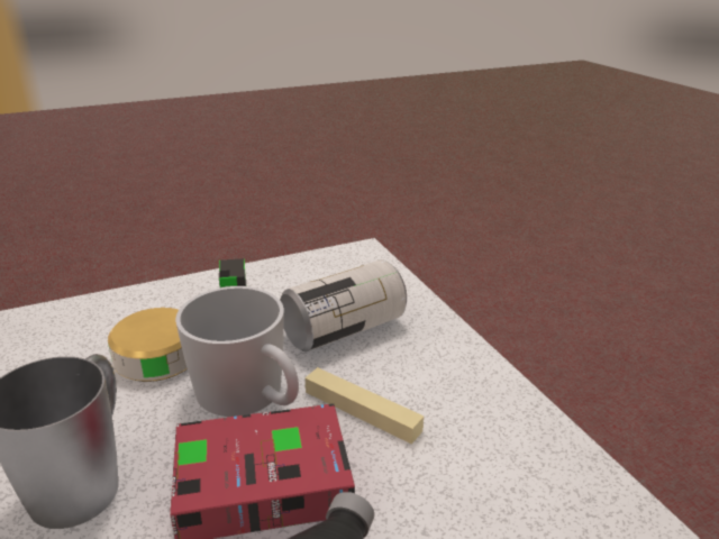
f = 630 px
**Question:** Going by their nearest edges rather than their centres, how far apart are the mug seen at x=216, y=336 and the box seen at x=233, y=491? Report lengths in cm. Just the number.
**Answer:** 0.9

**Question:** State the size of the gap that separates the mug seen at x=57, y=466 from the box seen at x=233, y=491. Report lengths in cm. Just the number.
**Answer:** 4.2

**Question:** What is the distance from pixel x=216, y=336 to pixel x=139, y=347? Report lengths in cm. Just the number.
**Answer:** 7.0

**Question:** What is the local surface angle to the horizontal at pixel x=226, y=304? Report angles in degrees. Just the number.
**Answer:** 87

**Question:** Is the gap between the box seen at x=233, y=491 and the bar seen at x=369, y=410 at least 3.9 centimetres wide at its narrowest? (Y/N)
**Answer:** N

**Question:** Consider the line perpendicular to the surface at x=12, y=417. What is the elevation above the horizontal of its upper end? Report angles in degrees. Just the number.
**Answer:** 3

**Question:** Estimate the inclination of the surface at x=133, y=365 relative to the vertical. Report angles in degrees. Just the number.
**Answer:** 0

